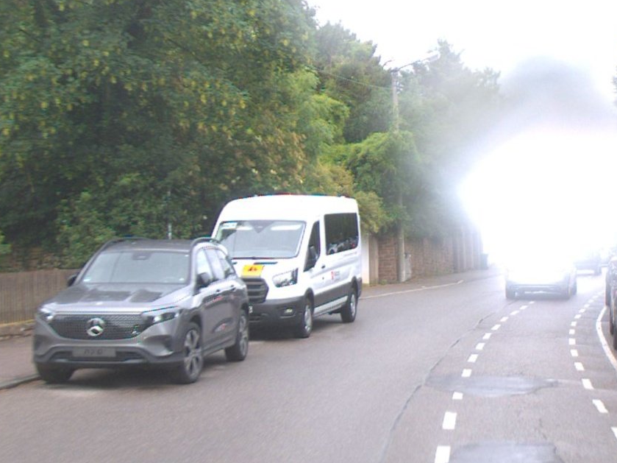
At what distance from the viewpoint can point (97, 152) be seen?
26614 mm

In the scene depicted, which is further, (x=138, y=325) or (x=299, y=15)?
(x=299, y=15)

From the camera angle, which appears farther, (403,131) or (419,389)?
(403,131)

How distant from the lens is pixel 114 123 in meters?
27.0

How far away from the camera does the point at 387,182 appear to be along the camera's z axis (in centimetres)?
4909

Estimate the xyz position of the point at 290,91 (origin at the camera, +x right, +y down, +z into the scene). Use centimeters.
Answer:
(-43, -320, 2871)

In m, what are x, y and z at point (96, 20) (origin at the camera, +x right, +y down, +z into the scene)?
(-4.39, -4.19, 25.42)

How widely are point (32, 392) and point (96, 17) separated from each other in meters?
13.2

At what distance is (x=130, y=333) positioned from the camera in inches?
533

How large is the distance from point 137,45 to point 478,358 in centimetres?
1290

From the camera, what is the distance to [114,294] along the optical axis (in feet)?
45.1

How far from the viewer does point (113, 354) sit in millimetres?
13548

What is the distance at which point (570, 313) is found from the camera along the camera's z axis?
2624cm

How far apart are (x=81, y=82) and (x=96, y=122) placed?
3004 millimetres

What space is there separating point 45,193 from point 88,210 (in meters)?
2.03

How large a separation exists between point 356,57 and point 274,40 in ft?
85.0

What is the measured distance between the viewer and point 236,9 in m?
24.8

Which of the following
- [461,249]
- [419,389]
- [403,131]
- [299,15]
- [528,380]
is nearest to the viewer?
[419,389]

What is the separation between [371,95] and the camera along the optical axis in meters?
57.0

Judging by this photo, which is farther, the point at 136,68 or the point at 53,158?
the point at 53,158

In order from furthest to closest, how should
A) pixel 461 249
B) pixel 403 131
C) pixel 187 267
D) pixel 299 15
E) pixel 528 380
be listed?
pixel 461 249 > pixel 403 131 > pixel 299 15 > pixel 187 267 > pixel 528 380

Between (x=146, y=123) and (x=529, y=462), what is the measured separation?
1894 cm

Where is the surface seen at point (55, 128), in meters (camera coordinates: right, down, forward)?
(-5.05, -1.97, 24.49)
